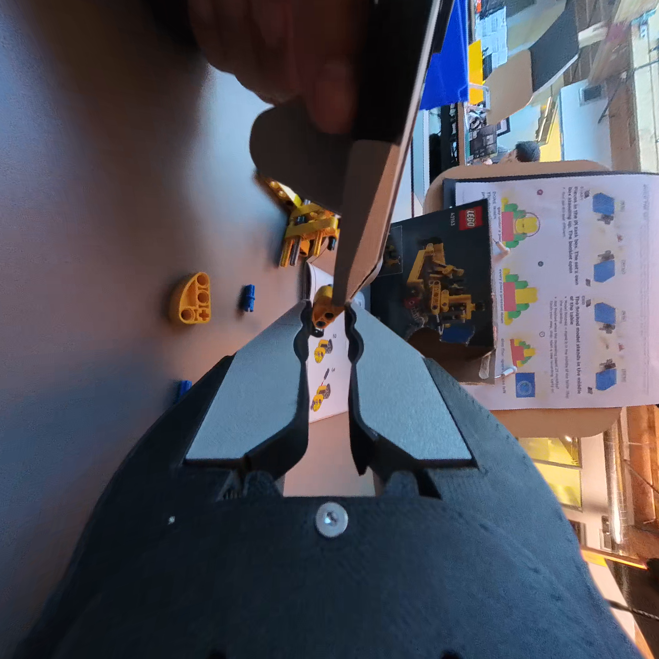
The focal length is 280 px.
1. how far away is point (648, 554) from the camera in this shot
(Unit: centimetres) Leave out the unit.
436.1
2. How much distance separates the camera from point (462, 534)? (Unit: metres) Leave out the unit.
0.048
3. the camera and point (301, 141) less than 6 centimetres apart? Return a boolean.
False
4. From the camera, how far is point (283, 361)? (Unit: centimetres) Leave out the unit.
9.3
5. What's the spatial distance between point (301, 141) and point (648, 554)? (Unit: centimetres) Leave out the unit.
752.8
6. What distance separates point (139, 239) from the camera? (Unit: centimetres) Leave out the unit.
11.1
